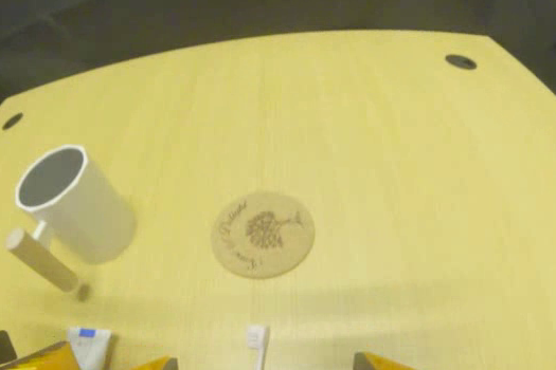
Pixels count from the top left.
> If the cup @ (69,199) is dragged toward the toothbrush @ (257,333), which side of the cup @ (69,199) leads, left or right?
Right.
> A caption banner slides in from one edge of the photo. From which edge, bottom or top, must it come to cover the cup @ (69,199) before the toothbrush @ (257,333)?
Top.
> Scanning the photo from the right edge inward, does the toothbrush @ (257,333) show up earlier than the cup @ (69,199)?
Yes.
